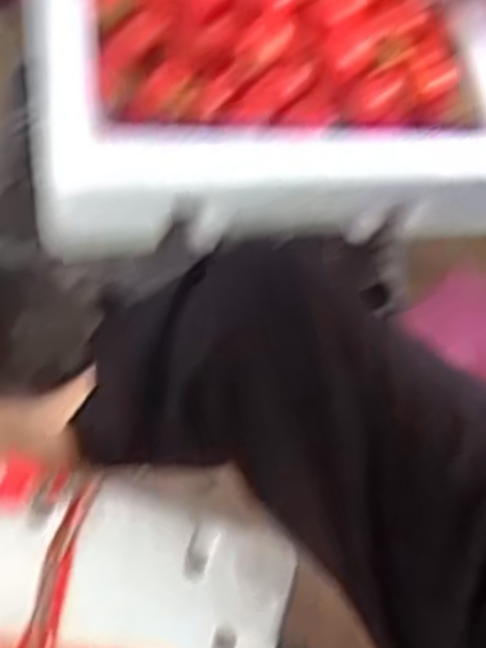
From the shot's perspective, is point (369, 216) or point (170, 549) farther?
point (170, 549)

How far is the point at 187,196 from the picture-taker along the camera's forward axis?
0.51m

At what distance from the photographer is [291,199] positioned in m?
0.53

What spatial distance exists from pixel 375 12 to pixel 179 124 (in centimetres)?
14.6

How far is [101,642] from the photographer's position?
25.84 inches

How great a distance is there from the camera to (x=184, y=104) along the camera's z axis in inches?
20.42

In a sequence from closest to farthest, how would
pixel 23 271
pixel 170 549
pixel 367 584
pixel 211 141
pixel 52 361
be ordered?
pixel 211 141, pixel 367 584, pixel 170 549, pixel 23 271, pixel 52 361

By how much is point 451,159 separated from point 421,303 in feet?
1.56

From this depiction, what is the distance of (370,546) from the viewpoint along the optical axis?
1.859 feet

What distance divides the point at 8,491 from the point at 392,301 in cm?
35.5

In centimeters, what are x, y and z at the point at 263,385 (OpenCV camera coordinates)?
(1.3, 3.9, 61.0)

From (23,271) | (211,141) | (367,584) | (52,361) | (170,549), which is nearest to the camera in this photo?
(211,141)

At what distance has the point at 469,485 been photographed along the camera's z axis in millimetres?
579

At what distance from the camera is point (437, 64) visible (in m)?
0.55

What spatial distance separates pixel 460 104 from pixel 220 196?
144 mm

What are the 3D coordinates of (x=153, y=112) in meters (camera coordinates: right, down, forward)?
(-0.047, -0.111, 0.513)

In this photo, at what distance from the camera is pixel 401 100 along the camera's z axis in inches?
21.09

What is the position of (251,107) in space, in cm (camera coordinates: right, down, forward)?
(0.4, -11.5, 52.0)

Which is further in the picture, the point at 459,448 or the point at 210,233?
the point at 459,448

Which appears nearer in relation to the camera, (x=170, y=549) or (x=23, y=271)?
(x=170, y=549)

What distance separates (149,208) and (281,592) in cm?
31.6

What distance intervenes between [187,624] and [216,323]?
22.0 centimetres

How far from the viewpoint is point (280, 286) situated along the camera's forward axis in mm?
603
